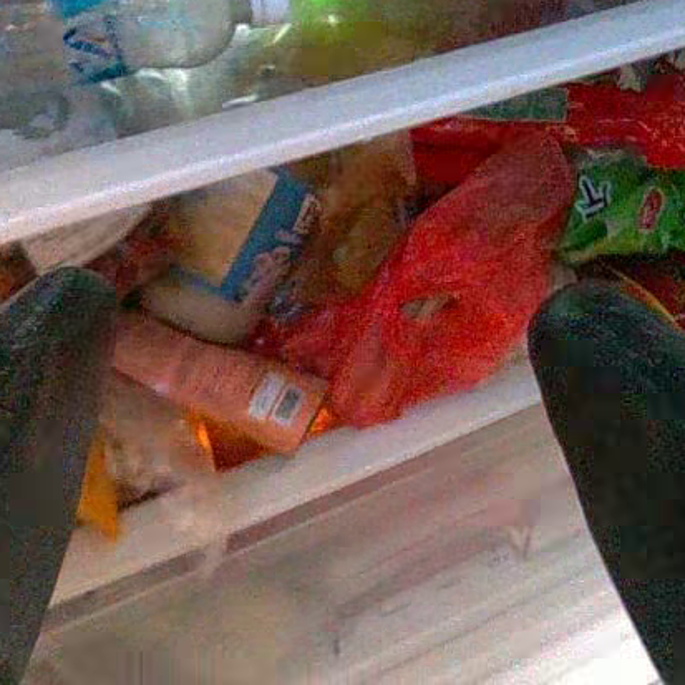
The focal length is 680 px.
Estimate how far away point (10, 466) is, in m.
0.064
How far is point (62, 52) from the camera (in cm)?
28.1
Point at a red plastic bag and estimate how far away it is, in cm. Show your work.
Pixel: (442, 287)
Endpoints: (328, 398), (571, 198)
Size in pixels = √((571 - 328)² + (398 - 198)²) = 315 px
Actual size ≈ 17.3 cm
Depth = focal length · actual size / size in pixels = 680 · 17.3 / 315 = 37.3 cm
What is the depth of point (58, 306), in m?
0.086
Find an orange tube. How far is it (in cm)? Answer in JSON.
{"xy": [218, 378], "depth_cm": 36.3}
